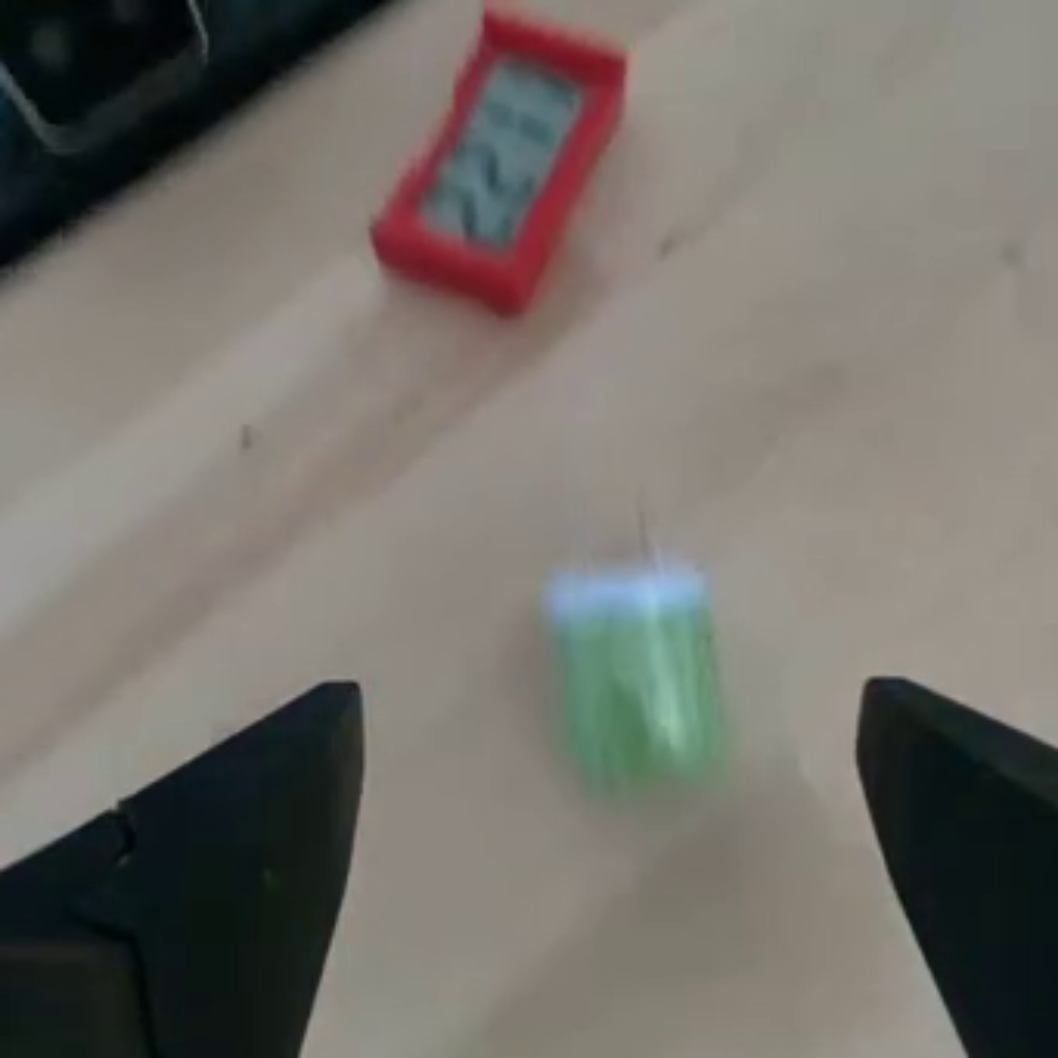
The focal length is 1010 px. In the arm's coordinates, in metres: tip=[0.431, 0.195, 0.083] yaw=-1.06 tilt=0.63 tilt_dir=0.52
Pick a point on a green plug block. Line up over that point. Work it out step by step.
Green plug block: at (628, 615)
Spot straight below the gripper: (593, 767)
Offset right in the image ≈ 0.006 m
Offset up in the image ≈ 0.025 m
Image right, in the arm's axes = (cos(yaw), sin(yaw)) = (cos(-1.06), sin(-1.06)) = (0.489, -0.872)
Image up, in the arm's axes = (-sin(yaw), cos(yaw)) = (0.872, 0.489)
Move = offset right × image right + offset up × image up = 0.006 × (0.489, -0.872) + 0.025 × (0.872, 0.489) = (0.025, 0.007) m
Goal = tip + move = (0.431, 0.195) + (0.025, 0.007) = (0.456, 0.202) m
Length of the move = √(0.025² + 0.007²) = 0.026 m
Lined up before moving (within 0.02 m)? 0.026 ≥ 0.02, so no
